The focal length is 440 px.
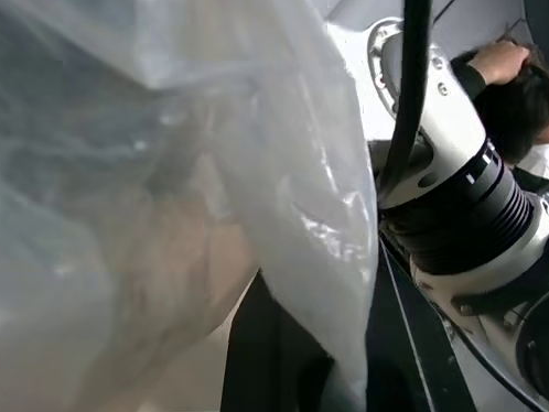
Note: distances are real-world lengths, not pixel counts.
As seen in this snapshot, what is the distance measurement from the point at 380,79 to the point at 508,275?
112 mm

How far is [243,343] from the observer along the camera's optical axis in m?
0.07

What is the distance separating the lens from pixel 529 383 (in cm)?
18.9

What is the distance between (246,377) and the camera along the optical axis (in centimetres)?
6.4

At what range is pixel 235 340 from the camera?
6.9 centimetres

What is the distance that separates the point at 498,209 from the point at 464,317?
6.0 cm

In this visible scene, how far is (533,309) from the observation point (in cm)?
18.5

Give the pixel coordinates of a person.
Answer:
(517, 96)

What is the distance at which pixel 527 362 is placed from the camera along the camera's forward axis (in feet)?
0.61

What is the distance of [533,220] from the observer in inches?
7.57

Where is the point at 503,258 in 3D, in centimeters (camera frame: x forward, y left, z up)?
(19.1, -10.0, -2.3)

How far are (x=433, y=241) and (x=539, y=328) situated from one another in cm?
5.4

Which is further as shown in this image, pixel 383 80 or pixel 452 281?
pixel 452 281

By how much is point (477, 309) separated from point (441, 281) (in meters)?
0.02

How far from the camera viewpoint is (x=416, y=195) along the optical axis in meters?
0.18

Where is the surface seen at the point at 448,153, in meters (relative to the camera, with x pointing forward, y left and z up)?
(0.167, -0.067, 0.020)
